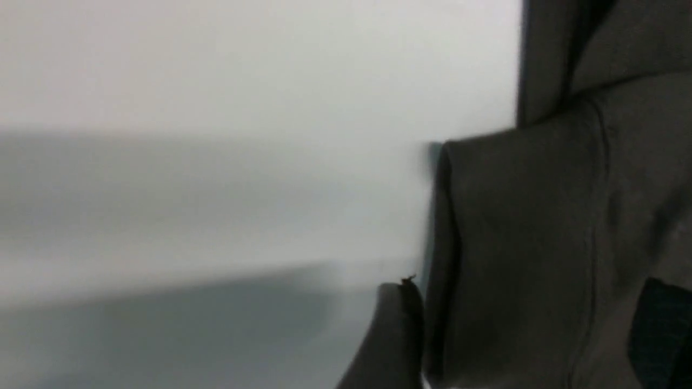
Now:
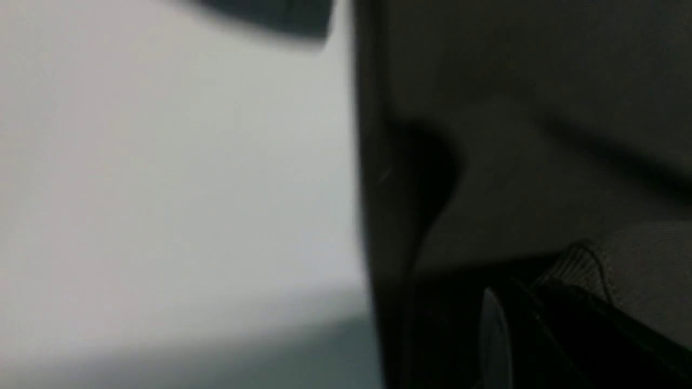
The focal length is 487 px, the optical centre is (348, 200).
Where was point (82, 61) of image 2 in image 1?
out of view
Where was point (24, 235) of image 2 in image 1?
out of view
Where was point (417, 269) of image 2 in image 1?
[579, 49]
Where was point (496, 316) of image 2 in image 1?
on the gripper
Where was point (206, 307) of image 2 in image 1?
[294, 49]
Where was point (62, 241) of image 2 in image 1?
out of view
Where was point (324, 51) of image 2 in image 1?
out of view
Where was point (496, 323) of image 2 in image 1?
on the gripper
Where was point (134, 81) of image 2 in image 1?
out of view
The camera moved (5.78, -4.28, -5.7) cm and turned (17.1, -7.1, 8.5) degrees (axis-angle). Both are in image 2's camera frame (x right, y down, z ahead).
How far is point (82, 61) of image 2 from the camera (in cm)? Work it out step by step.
Same point in image 1: out of view, so can't triangulate
Depth ~ 19.8 cm
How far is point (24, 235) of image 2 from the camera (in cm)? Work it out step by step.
Same point in image 1: out of view, so can't triangulate
Depth ~ 19.1 cm
